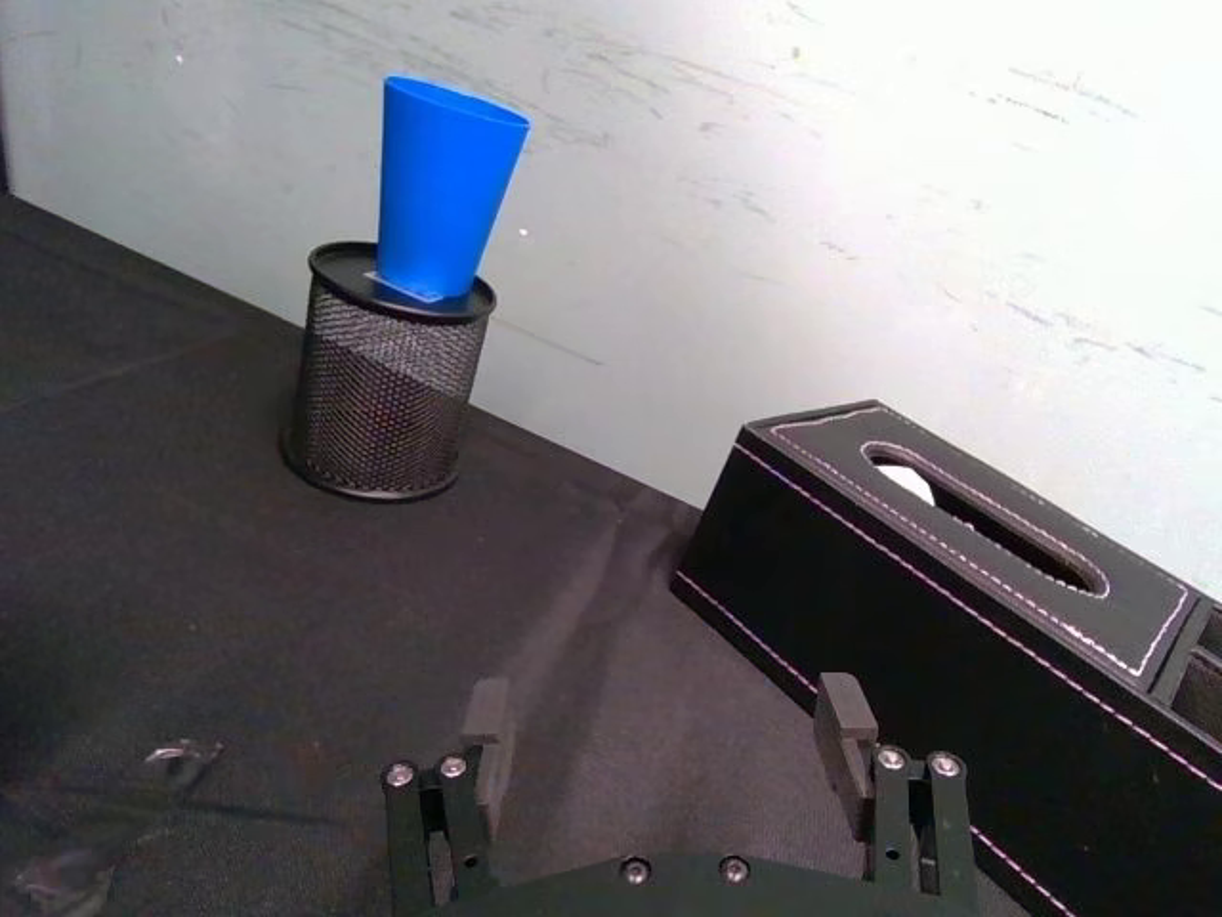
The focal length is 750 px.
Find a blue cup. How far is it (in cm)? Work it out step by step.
Pixel: (451, 144)
Edges: (382, 178), (497, 213)
Span in pixels = √((497 - 382)² + (213 - 178)²) = 120 px
True span ≈ 5.0 cm
Distance from the camera = focal length · true span / span in pixels = 750 · 5.0 / 120 = 31.2 cm
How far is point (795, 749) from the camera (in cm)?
30.1
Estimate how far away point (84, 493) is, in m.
0.302
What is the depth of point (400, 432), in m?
0.340
